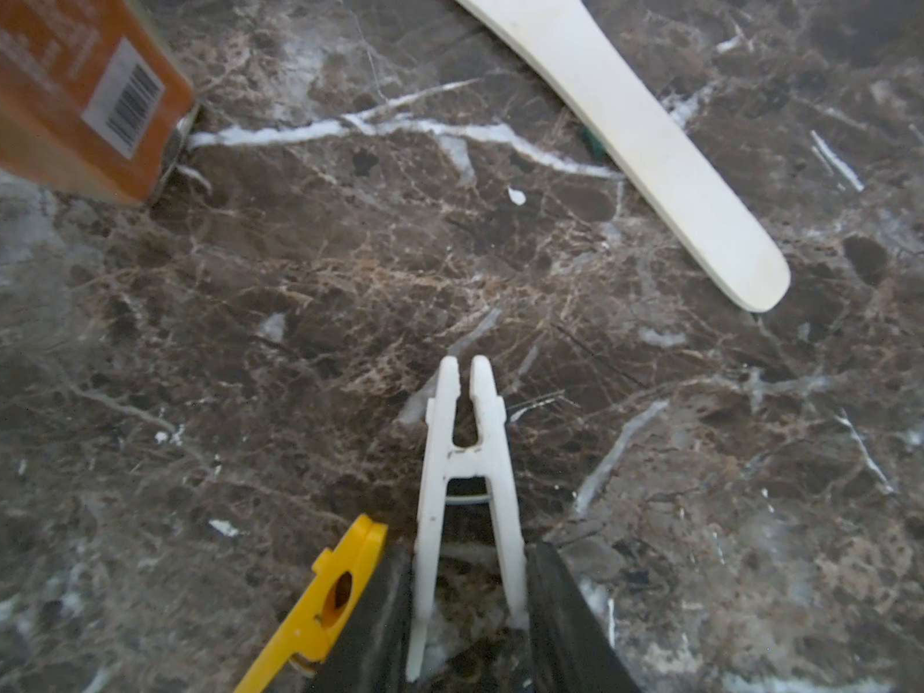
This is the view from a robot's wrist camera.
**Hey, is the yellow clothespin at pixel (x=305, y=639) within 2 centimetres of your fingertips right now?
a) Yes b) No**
b

